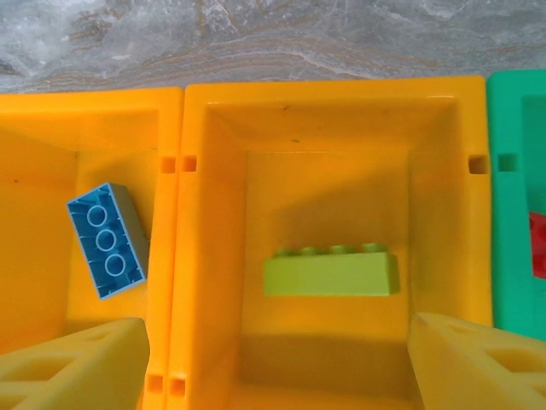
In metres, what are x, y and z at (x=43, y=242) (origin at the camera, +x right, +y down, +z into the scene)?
(-0.142, 0.023, 0.202)

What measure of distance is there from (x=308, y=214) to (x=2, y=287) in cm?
17.4

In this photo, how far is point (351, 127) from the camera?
0.513 ft

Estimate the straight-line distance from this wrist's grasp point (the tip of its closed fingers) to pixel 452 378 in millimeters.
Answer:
44

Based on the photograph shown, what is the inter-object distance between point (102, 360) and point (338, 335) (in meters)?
0.150

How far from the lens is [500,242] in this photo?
0.386 ft

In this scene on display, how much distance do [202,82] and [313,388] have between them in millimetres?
205

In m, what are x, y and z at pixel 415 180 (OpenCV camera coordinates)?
(0.076, -0.013, 0.179)

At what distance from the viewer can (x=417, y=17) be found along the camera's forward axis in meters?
0.208

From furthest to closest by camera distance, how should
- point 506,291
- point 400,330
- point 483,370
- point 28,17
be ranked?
1. point 28,17
2. point 400,330
3. point 506,291
4. point 483,370

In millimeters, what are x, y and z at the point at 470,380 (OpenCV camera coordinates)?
(39, 35, 66)

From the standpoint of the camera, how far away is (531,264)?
0.115 m

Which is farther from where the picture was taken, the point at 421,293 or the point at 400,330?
the point at 400,330

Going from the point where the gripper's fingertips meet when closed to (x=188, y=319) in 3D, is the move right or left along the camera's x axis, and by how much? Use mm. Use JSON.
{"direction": "left", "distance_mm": 35}

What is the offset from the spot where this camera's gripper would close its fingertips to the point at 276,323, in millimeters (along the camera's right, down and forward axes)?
(0, 35, 106)

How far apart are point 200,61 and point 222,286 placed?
0.506 feet

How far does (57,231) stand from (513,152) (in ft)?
0.811

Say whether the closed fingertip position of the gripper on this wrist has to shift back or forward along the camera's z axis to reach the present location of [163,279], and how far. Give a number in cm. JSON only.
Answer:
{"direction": "forward", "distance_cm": 4.2}

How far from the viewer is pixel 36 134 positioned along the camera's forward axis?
17.5 cm

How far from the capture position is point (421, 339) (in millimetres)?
86

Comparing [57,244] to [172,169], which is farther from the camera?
[57,244]

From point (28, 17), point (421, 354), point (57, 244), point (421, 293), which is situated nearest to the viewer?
point (421, 354)

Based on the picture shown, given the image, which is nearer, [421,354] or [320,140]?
[421,354]

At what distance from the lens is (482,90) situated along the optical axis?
0.406 feet

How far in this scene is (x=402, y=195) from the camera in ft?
0.640

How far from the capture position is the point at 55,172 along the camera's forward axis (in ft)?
0.684

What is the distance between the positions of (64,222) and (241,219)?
0.121m
